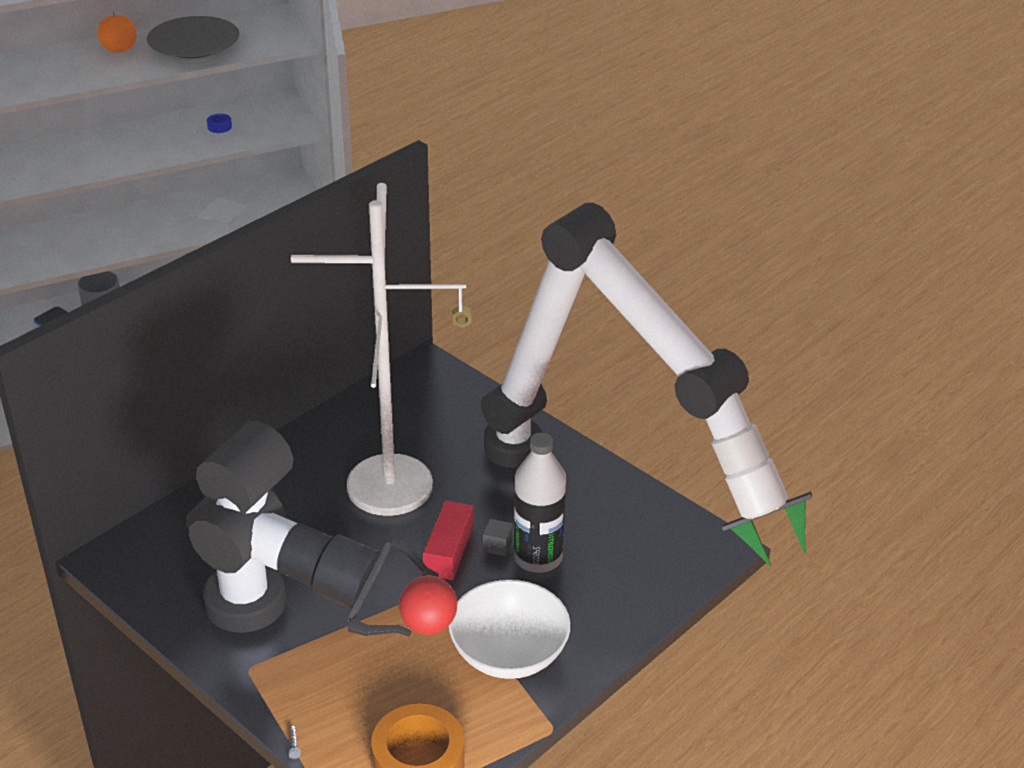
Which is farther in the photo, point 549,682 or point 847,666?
point 847,666

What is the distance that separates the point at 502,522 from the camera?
2181mm

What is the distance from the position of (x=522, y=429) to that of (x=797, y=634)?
3.347 ft

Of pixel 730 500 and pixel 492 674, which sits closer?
pixel 492 674

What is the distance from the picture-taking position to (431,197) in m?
4.294

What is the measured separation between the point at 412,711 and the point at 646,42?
354.0 cm

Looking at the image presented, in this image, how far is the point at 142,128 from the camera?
3329mm

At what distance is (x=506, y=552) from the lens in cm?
217.4

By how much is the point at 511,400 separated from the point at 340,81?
0.816 m

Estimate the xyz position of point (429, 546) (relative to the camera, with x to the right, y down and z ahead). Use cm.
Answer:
(-11.3, 22.3, 213.0)

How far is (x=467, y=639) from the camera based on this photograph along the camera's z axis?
6.660ft

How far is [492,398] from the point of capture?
226.3cm

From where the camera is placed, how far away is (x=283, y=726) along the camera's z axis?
1.937 meters

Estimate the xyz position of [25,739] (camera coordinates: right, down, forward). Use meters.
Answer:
(-0.887, 0.648, 2.828)

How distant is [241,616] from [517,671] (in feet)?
1.241

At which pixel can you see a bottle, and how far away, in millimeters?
(539, 508), 2076 millimeters

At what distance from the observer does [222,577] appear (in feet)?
6.667

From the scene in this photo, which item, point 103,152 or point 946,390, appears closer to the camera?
point 103,152
